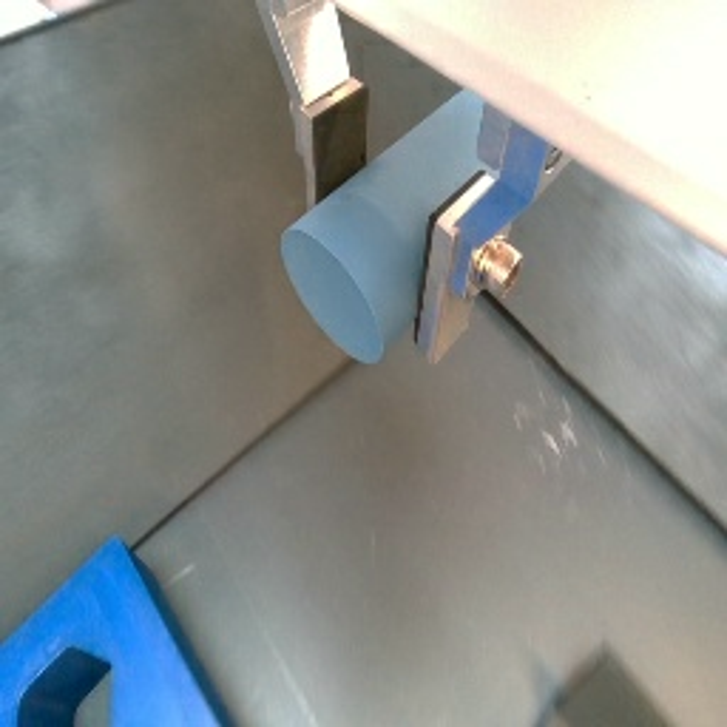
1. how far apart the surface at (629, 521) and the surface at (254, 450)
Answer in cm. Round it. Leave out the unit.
25
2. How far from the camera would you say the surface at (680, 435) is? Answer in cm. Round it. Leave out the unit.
29
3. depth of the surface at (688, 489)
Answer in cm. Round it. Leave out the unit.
29
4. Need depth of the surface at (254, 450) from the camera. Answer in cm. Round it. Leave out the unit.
31
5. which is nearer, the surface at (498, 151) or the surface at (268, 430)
surface at (498, 151)
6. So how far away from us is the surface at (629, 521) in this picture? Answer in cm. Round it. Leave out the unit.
29
